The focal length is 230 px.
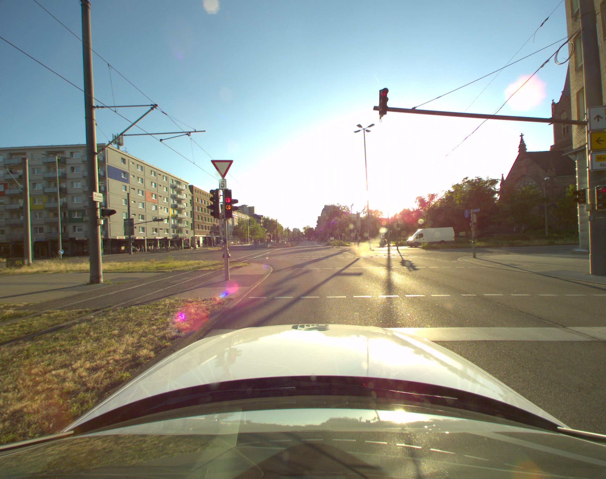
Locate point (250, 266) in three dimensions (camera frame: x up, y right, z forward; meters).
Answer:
(-1.65, -3.37, 13.56)

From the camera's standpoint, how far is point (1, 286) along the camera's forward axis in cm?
864

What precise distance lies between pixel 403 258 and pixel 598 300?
1127 centimetres

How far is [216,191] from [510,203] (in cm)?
5545

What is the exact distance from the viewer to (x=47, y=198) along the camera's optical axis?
1708 inches

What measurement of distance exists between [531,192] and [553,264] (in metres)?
41.9

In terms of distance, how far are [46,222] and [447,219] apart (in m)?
94.6

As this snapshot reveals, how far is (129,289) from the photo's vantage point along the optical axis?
26.4 feet

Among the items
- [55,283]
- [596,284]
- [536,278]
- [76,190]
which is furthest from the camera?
[76,190]

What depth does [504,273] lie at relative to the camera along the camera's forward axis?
959 cm

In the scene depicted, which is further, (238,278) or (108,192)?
(108,192)

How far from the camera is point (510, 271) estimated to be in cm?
996

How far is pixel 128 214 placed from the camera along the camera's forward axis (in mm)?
43290

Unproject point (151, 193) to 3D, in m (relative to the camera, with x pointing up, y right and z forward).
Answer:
(10.75, -38.05, 55.45)

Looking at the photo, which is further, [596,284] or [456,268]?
[456,268]

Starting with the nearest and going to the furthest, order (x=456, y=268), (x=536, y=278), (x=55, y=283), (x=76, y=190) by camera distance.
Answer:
1. (x=536, y=278)
2. (x=55, y=283)
3. (x=456, y=268)
4. (x=76, y=190)

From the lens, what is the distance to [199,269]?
13.1m

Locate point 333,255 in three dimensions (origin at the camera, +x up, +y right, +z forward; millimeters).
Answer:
(-1542, 2355, 20125)

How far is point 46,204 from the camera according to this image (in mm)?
42594

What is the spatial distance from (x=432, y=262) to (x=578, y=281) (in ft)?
21.2

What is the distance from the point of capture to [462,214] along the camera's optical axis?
191 feet

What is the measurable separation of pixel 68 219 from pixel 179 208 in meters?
24.4

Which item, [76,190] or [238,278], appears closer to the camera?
[238,278]
